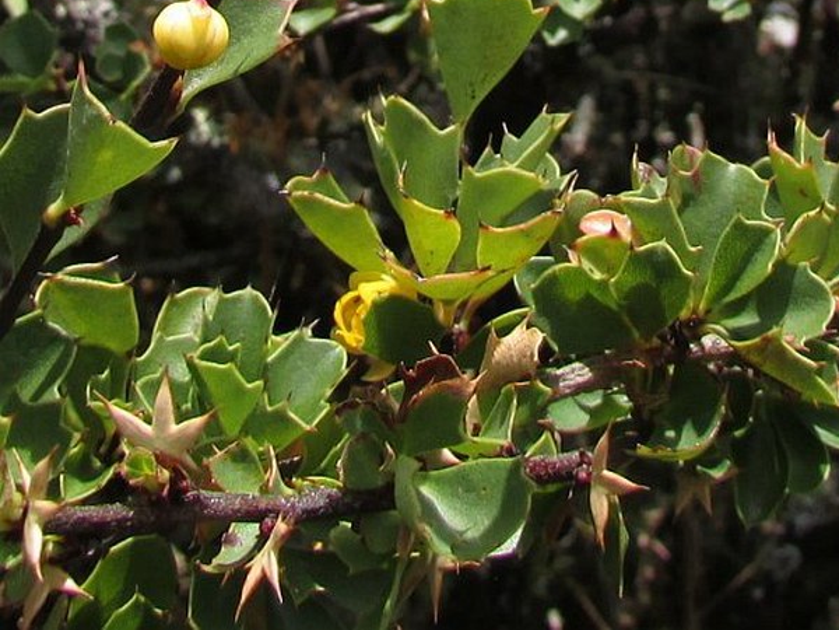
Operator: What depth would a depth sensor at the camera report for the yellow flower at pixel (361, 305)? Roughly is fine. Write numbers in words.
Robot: Twenty-three centimetres
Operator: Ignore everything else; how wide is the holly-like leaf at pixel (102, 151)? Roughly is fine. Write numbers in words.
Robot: One centimetre
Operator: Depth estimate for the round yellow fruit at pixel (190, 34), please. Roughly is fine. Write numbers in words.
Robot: Twenty-one centimetres
